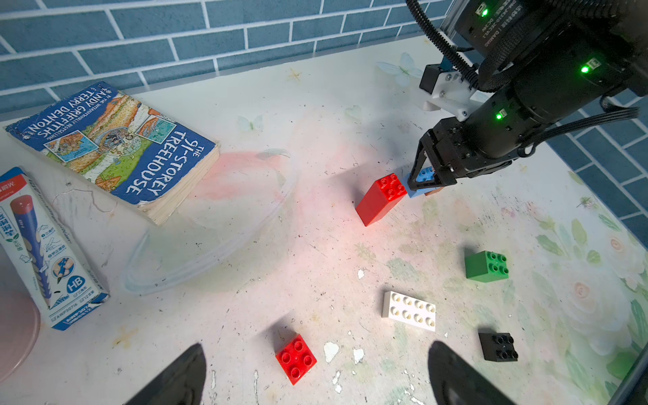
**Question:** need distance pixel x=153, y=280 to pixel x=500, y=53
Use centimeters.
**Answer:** My estimate is 39.6 centimeters.

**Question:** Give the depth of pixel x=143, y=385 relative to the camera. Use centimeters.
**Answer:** 23.5 centimeters.

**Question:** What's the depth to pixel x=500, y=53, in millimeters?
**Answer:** It's about 174 millimeters away.

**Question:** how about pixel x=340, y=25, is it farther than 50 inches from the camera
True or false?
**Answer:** false

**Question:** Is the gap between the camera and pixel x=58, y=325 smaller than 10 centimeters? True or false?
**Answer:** false

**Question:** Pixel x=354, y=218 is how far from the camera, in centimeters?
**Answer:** 34.6 centimeters from the camera.

